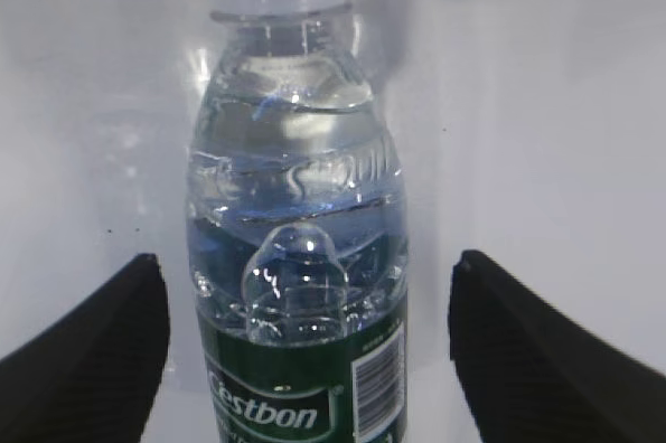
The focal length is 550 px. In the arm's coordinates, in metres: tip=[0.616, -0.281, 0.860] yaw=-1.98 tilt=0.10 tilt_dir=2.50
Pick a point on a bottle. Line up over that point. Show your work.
Bottle: pixel (297, 213)
Where the gripper would land: (305, 246)
Gap right in the picture ≈ -0.001 m
Gap up in the picture ≈ 0.006 m
Picture right, in the arm's axes = (cos(yaw), sin(yaw)) = (cos(-1.98), sin(-1.98)) = (-0.398, -0.917)
Picture up, in the arm's axes = (-sin(yaw), cos(yaw)) = (0.917, -0.398)
Move = gap right * picture right + gap up * picture up = -0.001 * (-0.398, -0.917) + 0.006 * (0.917, -0.398) = (0.006, -0.001) m
Target = tip + move = (0.616, -0.281) + (0.006, -0.001) = (0.622, -0.282) m
Length of the move = sqrt(0.006^2 + (-0.001)^2) = 0.006 m
Lined up before the move (within 0.02 m)? 0.006 < 0.02, so yes
